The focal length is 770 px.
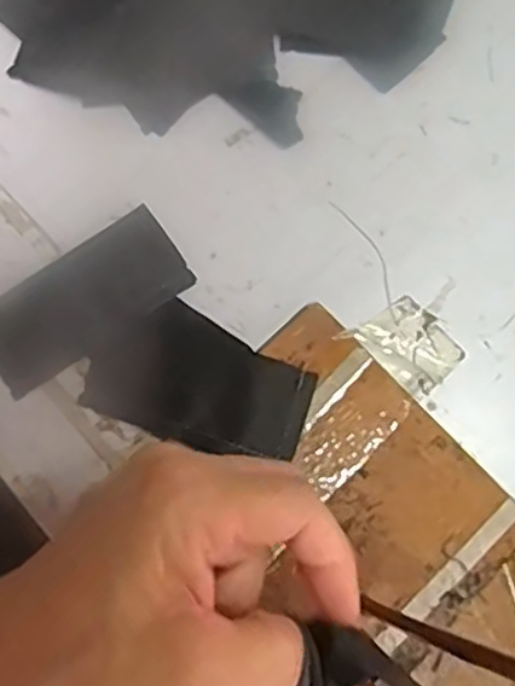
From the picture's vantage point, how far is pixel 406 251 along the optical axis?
437mm

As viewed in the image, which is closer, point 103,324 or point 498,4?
point 103,324

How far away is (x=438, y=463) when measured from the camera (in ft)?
1.328

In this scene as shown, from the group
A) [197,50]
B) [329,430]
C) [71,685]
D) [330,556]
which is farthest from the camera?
[197,50]

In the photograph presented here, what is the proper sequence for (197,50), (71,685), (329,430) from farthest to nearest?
(197,50), (329,430), (71,685)

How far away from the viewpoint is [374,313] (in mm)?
427

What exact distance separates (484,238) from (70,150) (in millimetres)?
241

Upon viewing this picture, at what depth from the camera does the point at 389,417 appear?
407 mm

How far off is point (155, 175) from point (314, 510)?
26.1cm

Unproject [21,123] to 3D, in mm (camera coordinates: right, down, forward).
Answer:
(-140, -130, 435)

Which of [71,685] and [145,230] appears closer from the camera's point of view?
[71,685]

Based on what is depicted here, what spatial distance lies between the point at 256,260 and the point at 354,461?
0.390 ft

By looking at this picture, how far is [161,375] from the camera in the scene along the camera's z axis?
40.9 centimetres

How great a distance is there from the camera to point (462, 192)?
44.7cm

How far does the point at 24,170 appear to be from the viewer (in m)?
0.428

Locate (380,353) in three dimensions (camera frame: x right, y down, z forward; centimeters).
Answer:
(6.4, 0.4, 42.0)

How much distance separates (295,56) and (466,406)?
0.724 feet

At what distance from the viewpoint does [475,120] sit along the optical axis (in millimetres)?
454

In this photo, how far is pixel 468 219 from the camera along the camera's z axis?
0.444m

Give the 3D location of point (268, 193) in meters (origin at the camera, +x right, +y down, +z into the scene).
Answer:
(0.006, -0.086, 0.438)

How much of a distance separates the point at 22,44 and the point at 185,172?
130mm

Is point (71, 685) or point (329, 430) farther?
point (329, 430)

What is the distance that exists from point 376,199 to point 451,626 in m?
0.220
